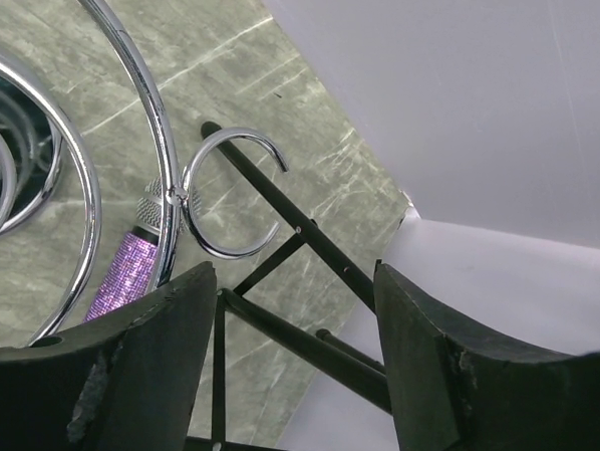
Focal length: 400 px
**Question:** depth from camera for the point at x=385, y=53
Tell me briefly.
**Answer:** The point at x=385, y=53 lies at roughly 14.5 inches from the camera.

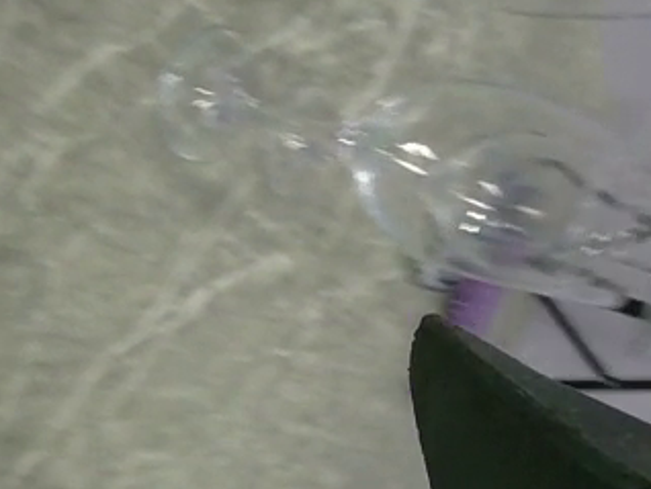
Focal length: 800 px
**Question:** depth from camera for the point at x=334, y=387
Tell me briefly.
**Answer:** The point at x=334, y=387 lies at roughly 25.9 inches from the camera.

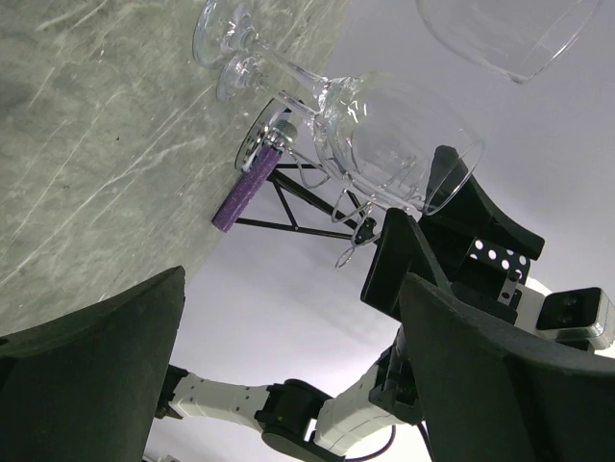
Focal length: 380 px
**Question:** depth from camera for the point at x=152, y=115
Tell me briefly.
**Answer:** The point at x=152, y=115 lies at roughly 10.2 inches from the camera.

